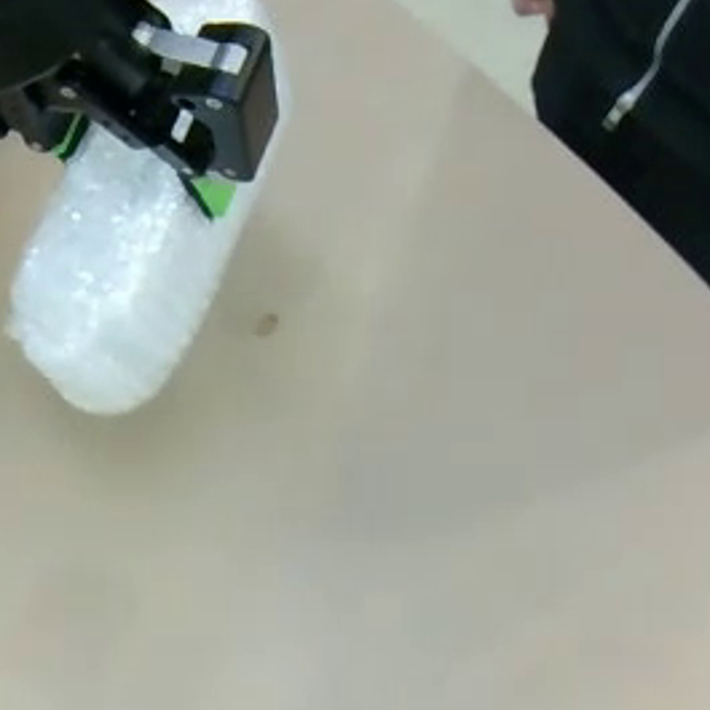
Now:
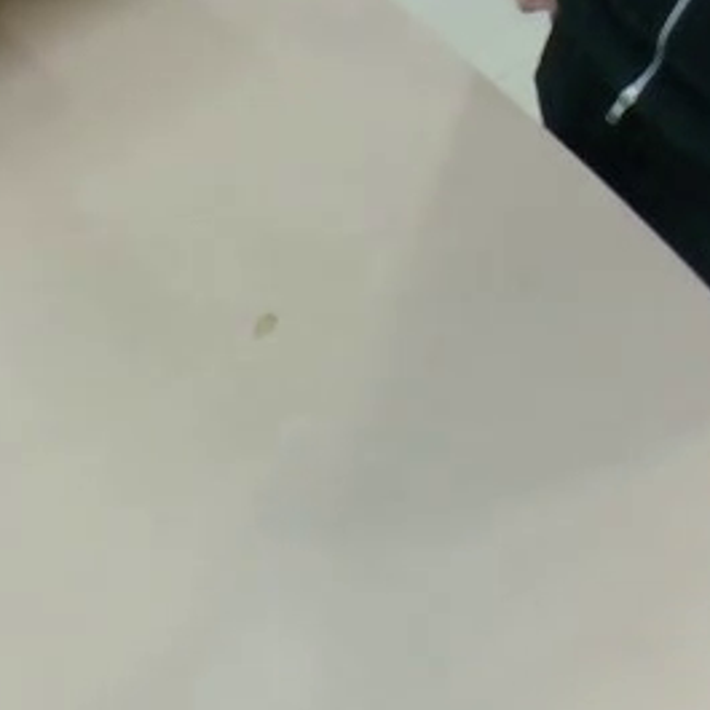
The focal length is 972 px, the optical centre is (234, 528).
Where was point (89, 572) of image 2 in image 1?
[91, 571]
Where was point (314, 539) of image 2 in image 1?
[316, 540]
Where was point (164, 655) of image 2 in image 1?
[166, 655]
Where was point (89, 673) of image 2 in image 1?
[91, 673]
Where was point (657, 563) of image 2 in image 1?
[659, 564]
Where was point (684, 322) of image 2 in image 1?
[686, 323]
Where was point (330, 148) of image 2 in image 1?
[333, 149]
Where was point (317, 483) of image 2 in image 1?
[319, 483]
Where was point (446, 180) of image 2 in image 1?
[448, 181]
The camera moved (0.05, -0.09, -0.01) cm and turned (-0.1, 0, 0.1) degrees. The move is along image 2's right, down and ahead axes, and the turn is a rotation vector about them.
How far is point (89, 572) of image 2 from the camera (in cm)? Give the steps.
Same point in image 1: (91, 571)
Lens distortion: small
Without the rotation = (91, 571) rotated by (0.1, 0, -0.1) degrees = (91, 570)
Shift in x = 91 - 89 = 2 px, too small to triangulate
Depth by eye ≈ 50.5 cm
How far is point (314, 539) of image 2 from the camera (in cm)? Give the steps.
Same point in image 1: (316, 540)
Lens distortion: small
Without the rotation = (316, 540) rotated by (0.1, 0, -0.1) degrees = (316, 538)
Shift in x = 316 - 314 = 2 px, too small to triangulate
Depth by eye ≈ 50.5 cm
